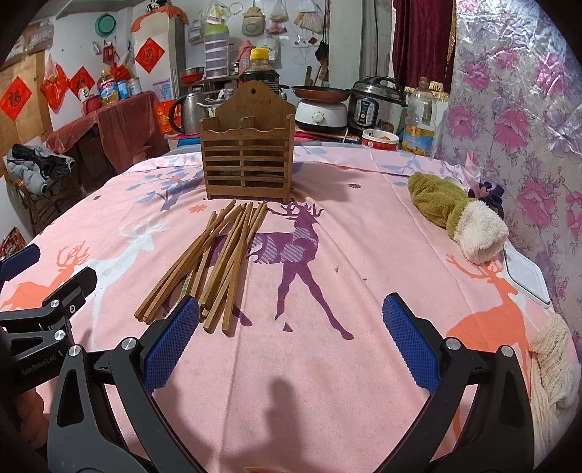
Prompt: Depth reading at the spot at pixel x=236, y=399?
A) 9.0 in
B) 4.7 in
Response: B) 4.7 in

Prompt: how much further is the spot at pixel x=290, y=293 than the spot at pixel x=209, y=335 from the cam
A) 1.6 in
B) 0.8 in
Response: A) 1.6 in

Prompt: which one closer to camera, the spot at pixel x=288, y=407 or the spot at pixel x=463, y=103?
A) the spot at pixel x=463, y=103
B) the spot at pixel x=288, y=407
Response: B) the spot at pixel x=288, y=407

